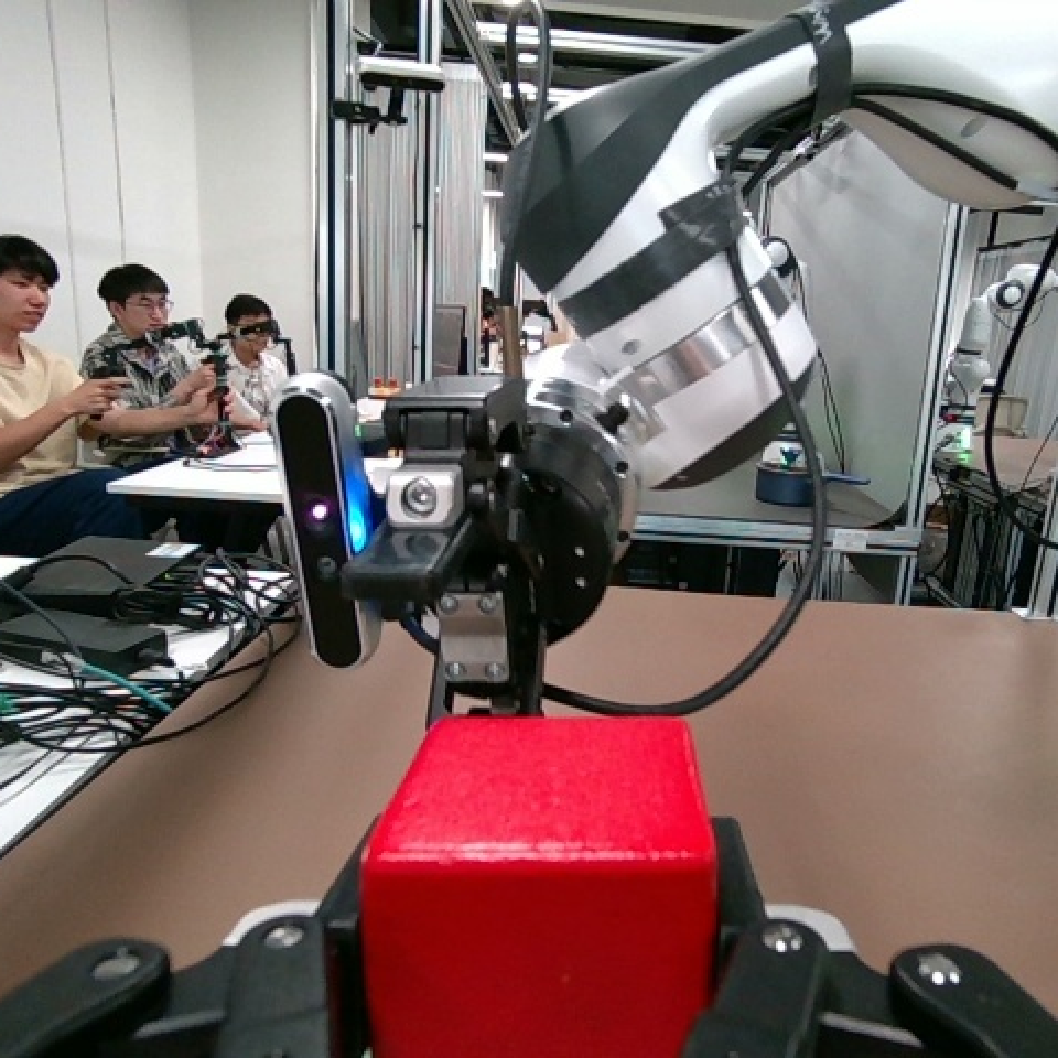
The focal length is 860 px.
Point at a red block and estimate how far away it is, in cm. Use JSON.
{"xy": [541, 882], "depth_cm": 11.8}
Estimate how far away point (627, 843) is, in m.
0.121
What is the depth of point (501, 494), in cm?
34.0
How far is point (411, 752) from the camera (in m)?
0.868
